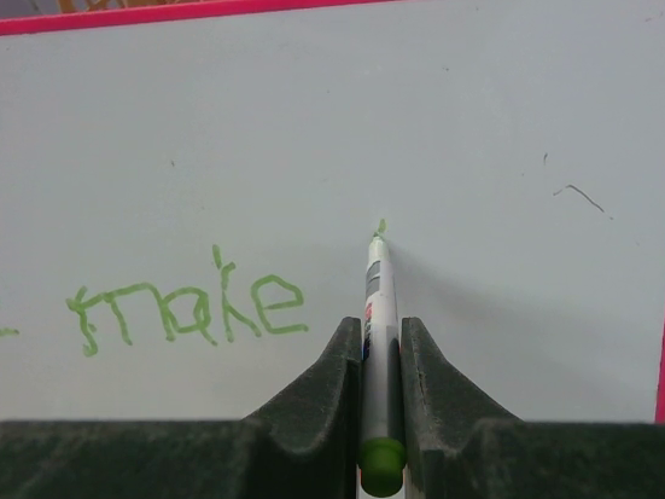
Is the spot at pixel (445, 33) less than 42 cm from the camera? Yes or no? yes
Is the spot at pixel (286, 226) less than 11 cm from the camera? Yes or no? no
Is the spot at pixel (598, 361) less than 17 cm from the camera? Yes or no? no
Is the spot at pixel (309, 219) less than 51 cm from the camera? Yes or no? yes
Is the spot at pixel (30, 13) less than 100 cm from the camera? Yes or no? yes
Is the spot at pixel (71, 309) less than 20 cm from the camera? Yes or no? no
